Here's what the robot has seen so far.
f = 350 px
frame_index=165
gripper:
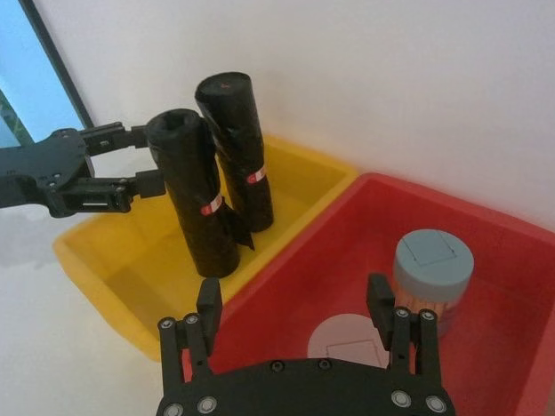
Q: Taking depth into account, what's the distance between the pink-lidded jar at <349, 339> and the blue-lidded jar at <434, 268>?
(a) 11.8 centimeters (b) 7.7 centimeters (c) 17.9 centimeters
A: b
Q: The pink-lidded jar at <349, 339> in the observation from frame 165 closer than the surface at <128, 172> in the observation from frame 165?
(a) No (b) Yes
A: b
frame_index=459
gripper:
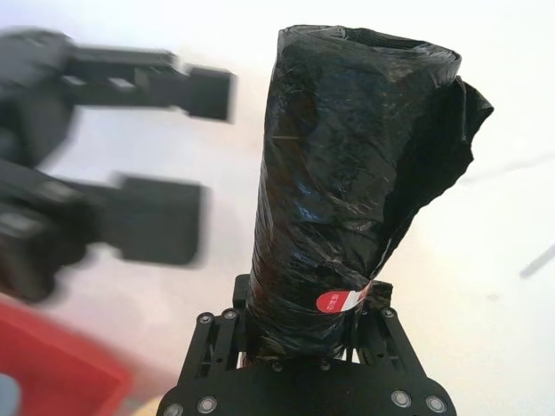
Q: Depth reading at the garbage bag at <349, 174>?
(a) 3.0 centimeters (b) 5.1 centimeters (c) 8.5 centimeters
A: c
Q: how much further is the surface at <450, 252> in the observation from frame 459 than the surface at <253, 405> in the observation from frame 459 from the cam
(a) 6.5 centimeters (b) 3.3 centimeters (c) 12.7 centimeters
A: c
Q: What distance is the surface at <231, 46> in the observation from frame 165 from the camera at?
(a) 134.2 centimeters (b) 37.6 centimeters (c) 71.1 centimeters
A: b
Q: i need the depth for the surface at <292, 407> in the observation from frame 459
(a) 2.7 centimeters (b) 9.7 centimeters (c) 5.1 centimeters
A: b
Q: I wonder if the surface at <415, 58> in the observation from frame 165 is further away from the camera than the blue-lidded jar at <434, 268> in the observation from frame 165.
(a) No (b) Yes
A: b
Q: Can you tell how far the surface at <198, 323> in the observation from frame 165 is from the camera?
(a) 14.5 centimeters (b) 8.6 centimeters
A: a
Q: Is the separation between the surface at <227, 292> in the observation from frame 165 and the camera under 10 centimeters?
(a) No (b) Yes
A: a
